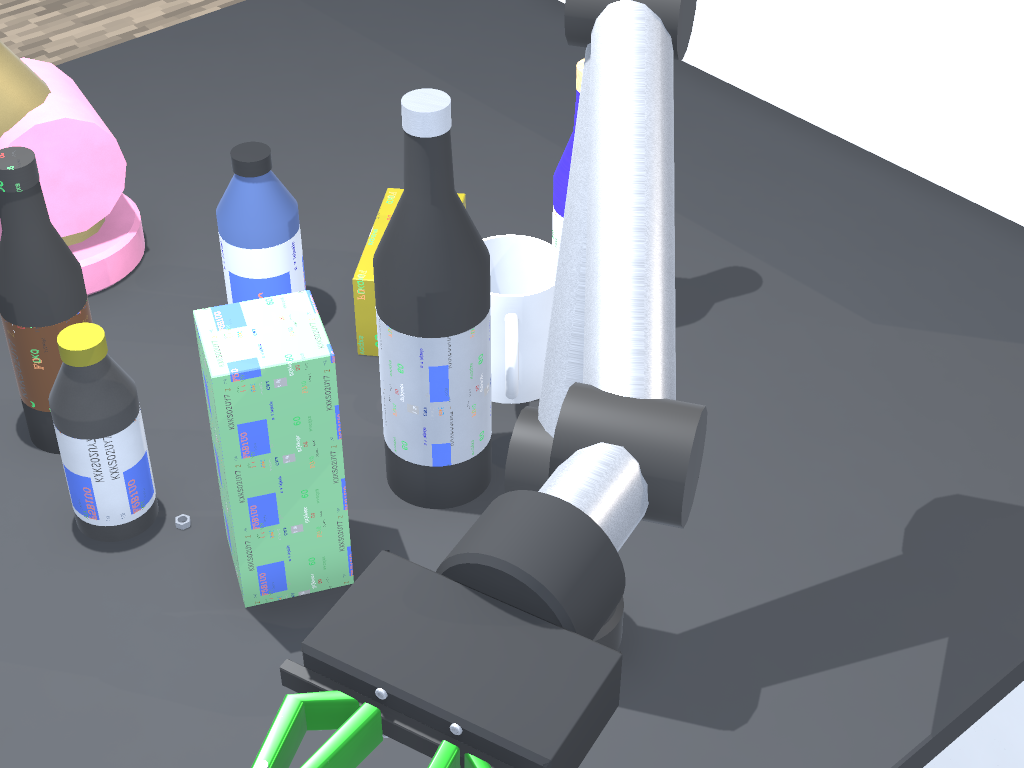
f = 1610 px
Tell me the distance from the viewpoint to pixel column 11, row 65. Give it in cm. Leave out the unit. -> 123.6
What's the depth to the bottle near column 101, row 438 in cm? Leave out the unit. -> 104.6
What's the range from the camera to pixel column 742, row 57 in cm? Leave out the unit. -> 158.9
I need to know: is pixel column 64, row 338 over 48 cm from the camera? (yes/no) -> Yes
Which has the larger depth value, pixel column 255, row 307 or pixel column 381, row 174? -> pixel column 381, row 174
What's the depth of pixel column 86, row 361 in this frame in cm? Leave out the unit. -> 102.3
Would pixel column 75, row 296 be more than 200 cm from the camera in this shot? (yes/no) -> No
